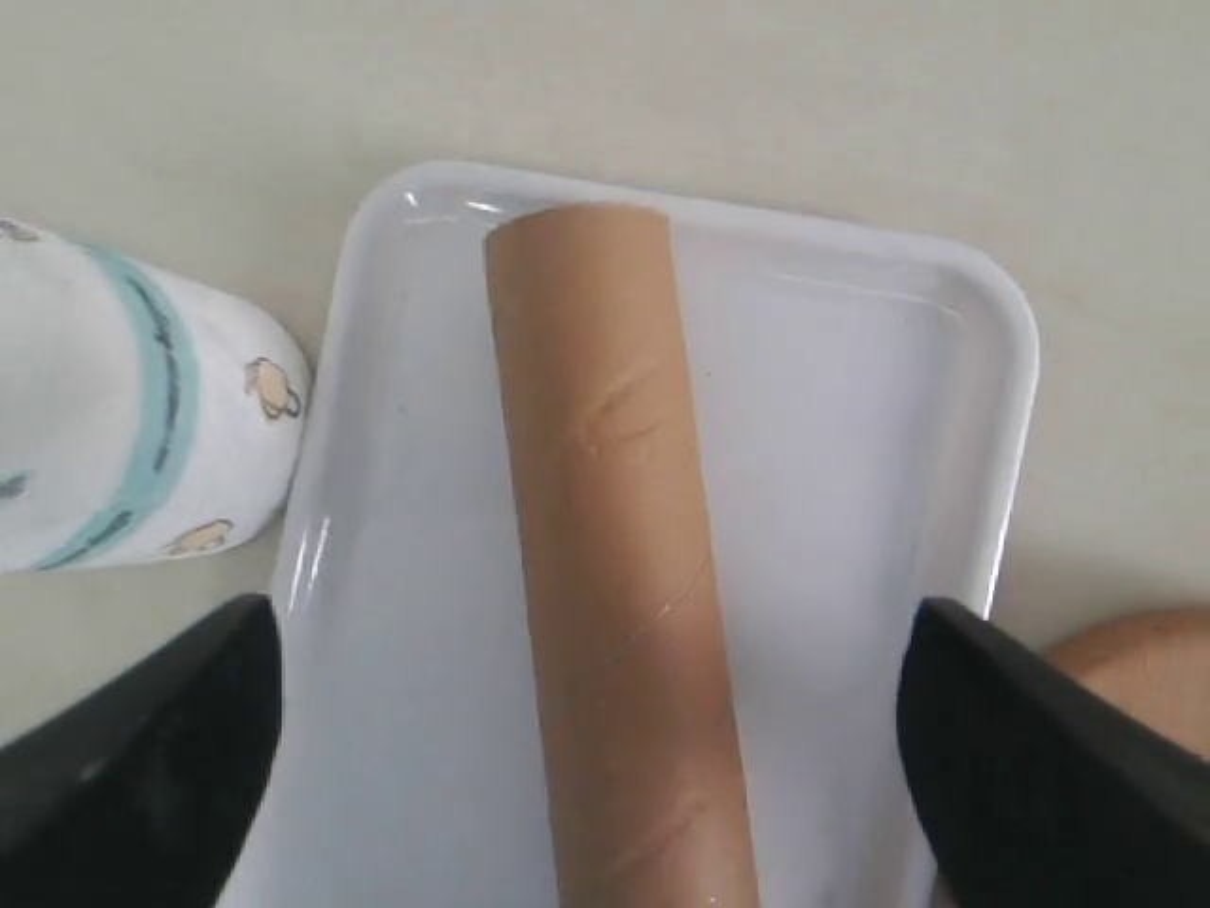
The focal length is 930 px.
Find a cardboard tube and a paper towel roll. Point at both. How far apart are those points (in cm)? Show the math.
Cardboard tube: pixel (639, 742), depth: about 21.0 cm
Paper towel roll: pixel (154, 392), depth: about 22.0 cm
Gap in the image plane: about 13.8 cm
Depth gap = 22.0 - 21.0 = 1.0 cm
Straight-line distance = sqrt(gap in the image plane^2 + depth gap^2) = sqrt(13.8^2 + 1.0^2) = 13.8 cm
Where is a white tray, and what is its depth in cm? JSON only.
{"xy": [863, 358], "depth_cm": 25.6}
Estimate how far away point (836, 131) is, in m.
0.27
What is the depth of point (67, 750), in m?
0.08
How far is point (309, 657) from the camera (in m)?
0.11
